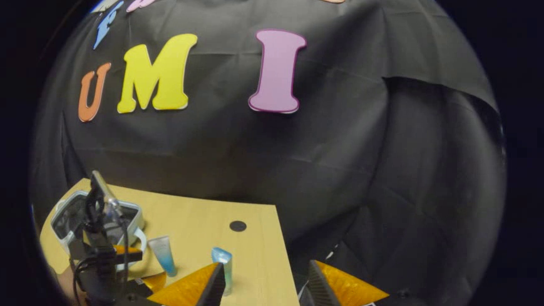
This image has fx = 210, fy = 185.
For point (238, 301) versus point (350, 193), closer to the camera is point (238, 301).
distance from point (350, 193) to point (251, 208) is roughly 0.433m
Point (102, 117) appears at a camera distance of 0.636m.
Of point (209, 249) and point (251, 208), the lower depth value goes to point (209, 249).
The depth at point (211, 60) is 0.637m.
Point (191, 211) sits 0.679m from the camera.
